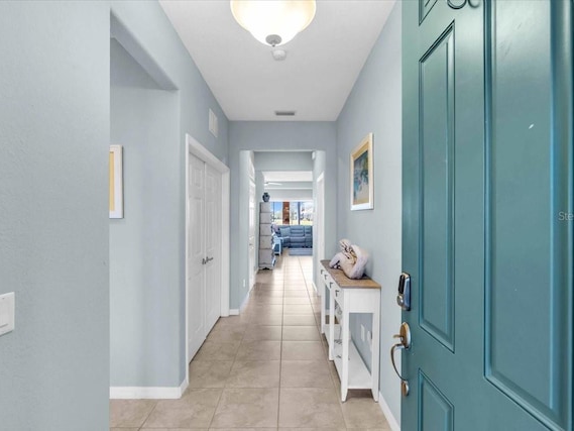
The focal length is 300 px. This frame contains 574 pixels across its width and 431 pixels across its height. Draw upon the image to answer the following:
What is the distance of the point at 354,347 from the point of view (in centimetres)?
296

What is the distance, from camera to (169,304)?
2.25 meters

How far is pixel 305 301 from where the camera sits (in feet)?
16.1

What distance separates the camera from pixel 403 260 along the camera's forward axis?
3.48 ft

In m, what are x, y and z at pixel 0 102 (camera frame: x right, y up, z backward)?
(-0.79, 0.31, -0.83)

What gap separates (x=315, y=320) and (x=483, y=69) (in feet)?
12.3

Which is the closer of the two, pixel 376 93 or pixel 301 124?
pixel 376 93

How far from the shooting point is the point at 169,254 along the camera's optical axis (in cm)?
224

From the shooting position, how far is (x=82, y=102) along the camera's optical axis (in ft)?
3.78

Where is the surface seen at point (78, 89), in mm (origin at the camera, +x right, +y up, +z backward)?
(-784, 473, -1132)

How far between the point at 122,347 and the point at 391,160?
2380mm

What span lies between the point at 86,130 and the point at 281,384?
2250 millimetres

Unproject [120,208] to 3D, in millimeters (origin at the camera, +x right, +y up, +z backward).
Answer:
(-1239, 53, -2246)

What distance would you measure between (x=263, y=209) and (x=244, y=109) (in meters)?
4.59

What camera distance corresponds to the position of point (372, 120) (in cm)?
237

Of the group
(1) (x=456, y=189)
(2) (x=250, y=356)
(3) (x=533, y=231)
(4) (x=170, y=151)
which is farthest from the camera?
(2) (x=250, y=356)

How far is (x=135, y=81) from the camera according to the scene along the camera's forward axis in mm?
2229

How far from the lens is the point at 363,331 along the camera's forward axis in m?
2.65

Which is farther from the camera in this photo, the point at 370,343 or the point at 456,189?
the point at 370,343

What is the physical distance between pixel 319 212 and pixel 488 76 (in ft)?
14.4

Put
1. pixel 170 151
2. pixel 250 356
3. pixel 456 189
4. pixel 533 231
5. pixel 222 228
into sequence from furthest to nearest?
1. pixel 222 228
2. pixel 250 356
3. pixel 170 151
4. pixel 456 189
5. pixel 533 231

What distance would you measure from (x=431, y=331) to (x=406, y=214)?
1.20 feet

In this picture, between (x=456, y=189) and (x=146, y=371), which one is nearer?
(x=456, y=189)
